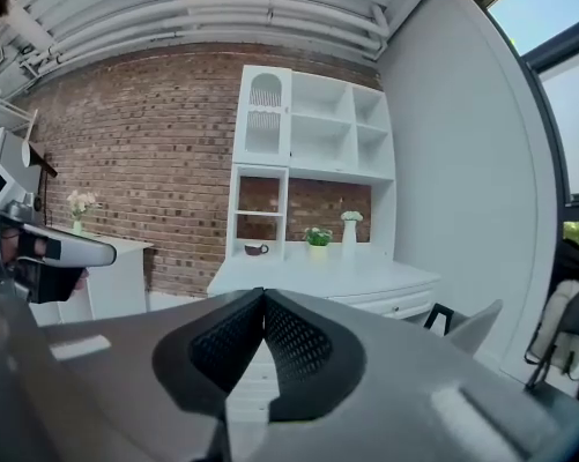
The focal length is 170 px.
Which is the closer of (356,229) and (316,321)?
(316,321)

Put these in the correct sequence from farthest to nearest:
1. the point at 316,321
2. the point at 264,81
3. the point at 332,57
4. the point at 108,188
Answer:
the point at 332,57
the point at 108,188
the point at 264,81
the point at 316,321

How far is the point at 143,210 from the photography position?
0.982 metres

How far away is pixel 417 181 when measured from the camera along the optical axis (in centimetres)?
106.9

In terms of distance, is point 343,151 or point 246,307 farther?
point 343,151

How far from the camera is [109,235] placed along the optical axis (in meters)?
0.930

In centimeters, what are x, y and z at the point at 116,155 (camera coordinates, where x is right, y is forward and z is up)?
(-132.4, 87.1, 54.0)

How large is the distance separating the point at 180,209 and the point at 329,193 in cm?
106.9

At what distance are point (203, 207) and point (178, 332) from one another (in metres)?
1.171

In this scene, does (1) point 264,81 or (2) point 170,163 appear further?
(2) point 170,163

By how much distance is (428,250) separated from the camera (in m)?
1.014

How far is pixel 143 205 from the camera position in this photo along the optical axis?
97.8 centimetres

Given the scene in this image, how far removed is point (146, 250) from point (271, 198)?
0.982 meters

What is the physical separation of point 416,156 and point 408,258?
72.1 cm

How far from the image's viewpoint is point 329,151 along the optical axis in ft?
3.777

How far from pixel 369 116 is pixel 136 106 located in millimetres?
1856

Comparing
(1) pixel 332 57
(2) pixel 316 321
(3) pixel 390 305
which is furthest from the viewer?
(1) pixel 332 57

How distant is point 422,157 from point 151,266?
6.728 ft

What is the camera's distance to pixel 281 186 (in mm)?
999

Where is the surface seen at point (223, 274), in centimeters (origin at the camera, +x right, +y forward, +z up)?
(-25.2, 64.9, -17.4)

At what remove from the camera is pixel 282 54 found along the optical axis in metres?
1.061

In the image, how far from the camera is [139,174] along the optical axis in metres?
0.943

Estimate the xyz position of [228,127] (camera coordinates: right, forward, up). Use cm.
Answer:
(-42.6, 104.8, 73.0)
